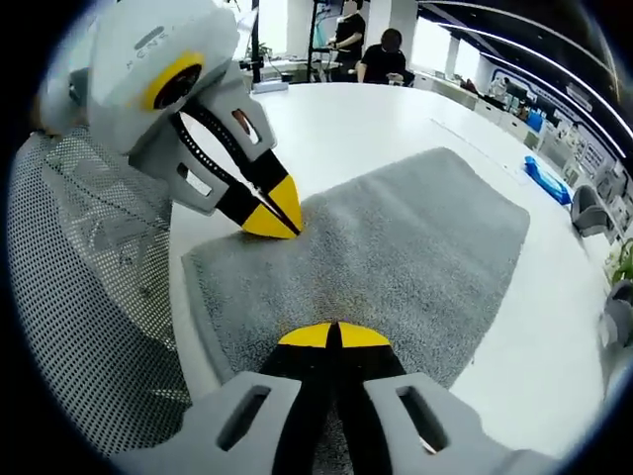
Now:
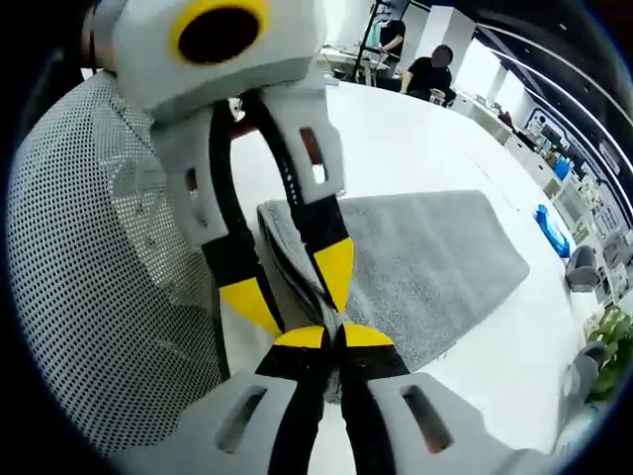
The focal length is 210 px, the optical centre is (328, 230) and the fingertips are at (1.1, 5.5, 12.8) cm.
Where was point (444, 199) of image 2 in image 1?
[410, 165]
